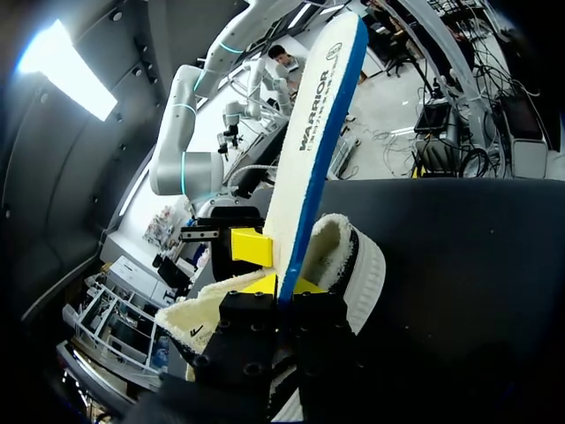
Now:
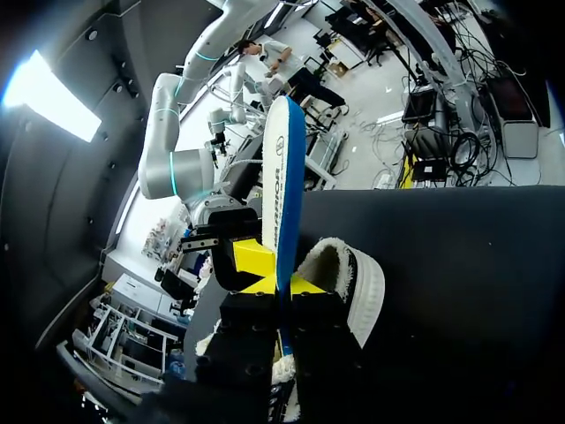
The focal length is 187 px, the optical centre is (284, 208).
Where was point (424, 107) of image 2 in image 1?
[437, 119]
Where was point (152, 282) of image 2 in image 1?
[149, 267]
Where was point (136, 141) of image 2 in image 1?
[150, 126]
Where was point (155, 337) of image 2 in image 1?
[146, 323]
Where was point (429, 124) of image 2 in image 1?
[440, 137]
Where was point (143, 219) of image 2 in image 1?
[148, 204]
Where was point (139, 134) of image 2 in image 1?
[154, 120]
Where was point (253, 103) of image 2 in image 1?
[270, 101]
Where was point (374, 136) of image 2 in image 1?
[386, 145]
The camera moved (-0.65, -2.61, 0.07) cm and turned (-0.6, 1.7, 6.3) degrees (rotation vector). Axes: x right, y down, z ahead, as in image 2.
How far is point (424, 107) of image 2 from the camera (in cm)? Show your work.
Match in image 1: (437, 119)
Lens distortion: too large to triangulate
Depth by eye ≈ 62.8 cm
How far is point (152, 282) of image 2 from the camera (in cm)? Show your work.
Match in image 1: (149, 267)
Lens distortion: too large to triangulate
Depth by eye ≈ 334.0 cm
